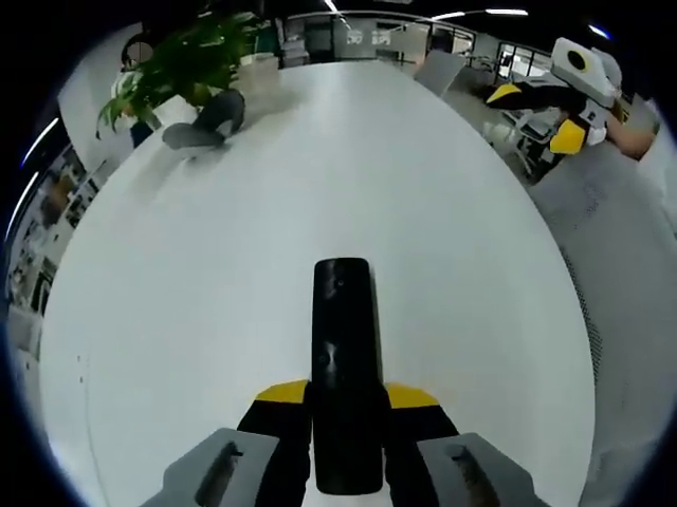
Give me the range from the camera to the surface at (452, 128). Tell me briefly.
29.6 cm or so.
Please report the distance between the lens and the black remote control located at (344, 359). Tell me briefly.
10.8 cm.
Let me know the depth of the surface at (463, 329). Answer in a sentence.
The surface at (463, 329) sits about 13.6 cm away.
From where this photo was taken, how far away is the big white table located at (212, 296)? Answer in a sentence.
The depth is 15.3 cm.
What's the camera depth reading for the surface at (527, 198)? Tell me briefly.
Close to 20.8 cm.
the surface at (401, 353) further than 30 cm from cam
no
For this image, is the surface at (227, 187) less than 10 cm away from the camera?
no
